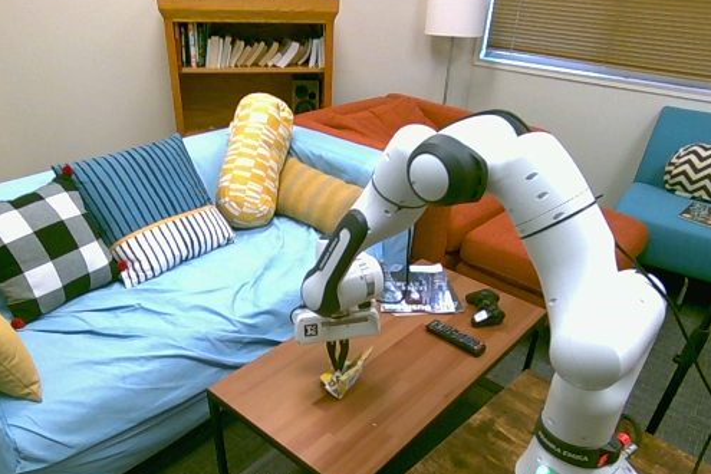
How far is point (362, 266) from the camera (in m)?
1.151
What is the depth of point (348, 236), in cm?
102.0
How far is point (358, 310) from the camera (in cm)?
127.8
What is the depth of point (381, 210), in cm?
98.2
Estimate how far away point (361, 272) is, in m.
1.143
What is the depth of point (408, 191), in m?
0.946
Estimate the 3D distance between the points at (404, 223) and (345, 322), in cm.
36.4
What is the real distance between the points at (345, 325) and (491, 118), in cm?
59.2
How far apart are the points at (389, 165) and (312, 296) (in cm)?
30.2
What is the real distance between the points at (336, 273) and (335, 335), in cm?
28.0
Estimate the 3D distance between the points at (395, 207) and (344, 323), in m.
0.398
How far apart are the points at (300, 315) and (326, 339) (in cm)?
8.7
